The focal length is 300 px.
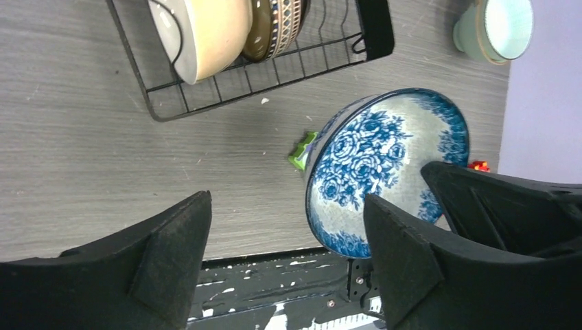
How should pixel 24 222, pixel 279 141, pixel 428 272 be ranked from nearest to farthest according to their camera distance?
pixel 428 272 < pixel 24 222 < pixel 279 141

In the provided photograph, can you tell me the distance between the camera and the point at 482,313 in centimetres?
5.9

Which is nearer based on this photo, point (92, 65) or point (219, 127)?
point (92, 65)

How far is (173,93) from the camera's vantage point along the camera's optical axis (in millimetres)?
312

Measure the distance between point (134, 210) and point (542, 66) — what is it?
71.9 cm

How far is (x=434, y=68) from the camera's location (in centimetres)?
48.6

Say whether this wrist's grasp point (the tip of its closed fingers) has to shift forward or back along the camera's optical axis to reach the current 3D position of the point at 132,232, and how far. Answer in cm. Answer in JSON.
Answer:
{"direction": "back", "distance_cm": 5.5}

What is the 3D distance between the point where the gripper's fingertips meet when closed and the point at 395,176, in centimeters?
12.1

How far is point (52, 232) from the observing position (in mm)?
277

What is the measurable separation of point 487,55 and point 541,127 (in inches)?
8.91

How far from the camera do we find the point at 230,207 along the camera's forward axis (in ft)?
1.16

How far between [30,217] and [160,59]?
191 mm

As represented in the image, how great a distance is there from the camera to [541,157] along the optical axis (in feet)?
1.82

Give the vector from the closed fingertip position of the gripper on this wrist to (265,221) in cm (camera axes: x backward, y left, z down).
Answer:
(-22.7, 2.9, 5.1)

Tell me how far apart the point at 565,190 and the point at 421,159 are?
0.08 metres

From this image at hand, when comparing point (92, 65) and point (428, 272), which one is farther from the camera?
point (92, 65)

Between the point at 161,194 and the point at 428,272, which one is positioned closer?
the point at 428,272

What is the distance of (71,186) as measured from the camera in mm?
280

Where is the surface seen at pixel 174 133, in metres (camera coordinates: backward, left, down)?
(-0.317, 0.124, -0.036)

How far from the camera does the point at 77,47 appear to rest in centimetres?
27.1

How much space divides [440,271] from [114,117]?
312 mm

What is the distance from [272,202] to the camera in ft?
1.24

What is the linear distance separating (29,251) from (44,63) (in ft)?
0.56

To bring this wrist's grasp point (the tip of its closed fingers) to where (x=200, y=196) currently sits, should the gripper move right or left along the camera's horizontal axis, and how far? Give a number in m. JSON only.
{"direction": "left", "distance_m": 0.039}

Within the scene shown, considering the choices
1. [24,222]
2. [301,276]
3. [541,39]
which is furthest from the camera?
[541,39]

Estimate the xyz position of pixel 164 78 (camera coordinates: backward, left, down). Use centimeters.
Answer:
(-30.6, 13.1, -9.1)

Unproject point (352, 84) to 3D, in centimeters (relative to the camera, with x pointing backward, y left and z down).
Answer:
(-41.4, -8.6, -11.4)
